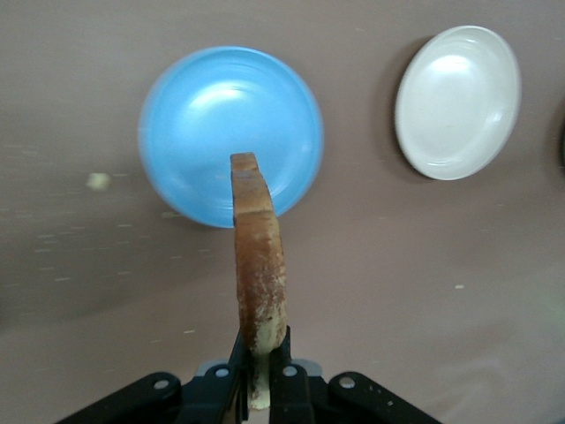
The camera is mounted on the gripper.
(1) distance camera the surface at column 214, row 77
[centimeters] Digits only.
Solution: 36.9
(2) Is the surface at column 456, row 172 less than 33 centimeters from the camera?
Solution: no
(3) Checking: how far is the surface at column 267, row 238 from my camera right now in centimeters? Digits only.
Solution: 12.4
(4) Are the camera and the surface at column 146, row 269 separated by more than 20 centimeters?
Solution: yes
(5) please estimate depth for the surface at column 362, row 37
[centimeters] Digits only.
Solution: 41.9
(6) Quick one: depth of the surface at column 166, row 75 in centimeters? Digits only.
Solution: 36.6
